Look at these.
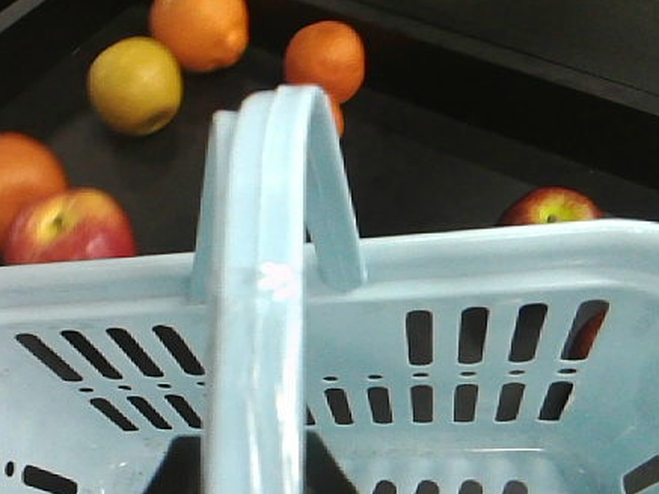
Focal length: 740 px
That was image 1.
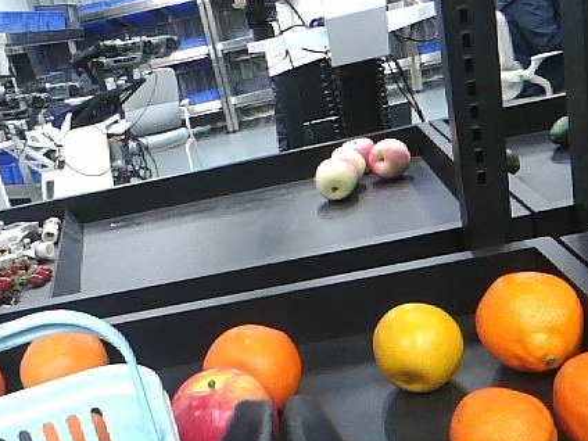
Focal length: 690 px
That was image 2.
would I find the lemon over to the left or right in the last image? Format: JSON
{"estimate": "right"}
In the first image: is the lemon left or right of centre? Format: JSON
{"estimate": "left"}
